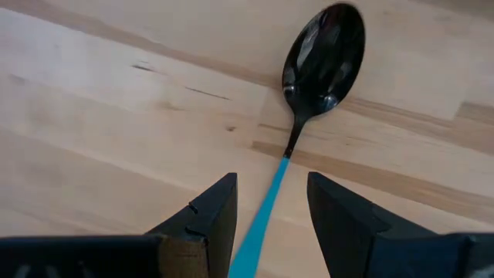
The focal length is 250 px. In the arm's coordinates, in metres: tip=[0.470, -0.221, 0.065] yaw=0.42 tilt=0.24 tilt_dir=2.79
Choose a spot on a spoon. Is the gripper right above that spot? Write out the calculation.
Spoon: pixel (296, 135)
Where the gripper would land: (283, 148)
Error right in the image: about 0.009 m
Error up in the image: about 0.009 m
Image right, in the arm's axes = (cos(yaw), sin(yaw)) = (cos(0.42), sin(0.42)) = (0.913, 0.408)
Image up, in the arm's axes = (-sin(yaw), cos(yaw)) = (-0.408, 0.913)
Move = error right * image right + error up * image up = 0.009 * (0.913, 0.408) + 0.009 * (-0.408, 0.913) = (0.005, 0.012) m
Goal = tip + move = (0.470, -0.221) + (0.005, 0.012) = (0.475, -0.209) m
Distance to move = sqrt(0.005^2 + 0.012^2) = 0.013 m
Lined up (within 0.02 m)? 0.013 < 0.02, so yes
